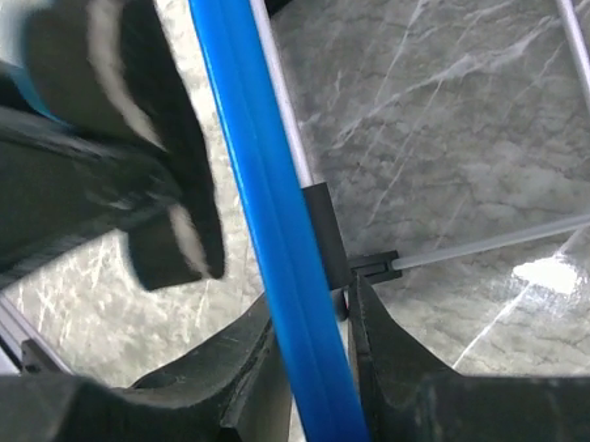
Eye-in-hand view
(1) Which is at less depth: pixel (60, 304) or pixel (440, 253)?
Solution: pixel (440, 253)
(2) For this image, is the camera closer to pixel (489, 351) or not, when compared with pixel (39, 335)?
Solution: yes
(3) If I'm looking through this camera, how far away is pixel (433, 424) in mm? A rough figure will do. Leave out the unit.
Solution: 31
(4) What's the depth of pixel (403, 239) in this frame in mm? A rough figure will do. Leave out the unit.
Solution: 233
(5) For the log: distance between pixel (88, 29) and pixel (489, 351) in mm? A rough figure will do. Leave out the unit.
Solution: 187
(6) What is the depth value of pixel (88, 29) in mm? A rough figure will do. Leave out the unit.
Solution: 98
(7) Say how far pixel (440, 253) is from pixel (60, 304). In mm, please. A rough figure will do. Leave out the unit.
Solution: 445
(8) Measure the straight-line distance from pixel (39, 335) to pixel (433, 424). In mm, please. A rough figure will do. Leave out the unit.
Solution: 651
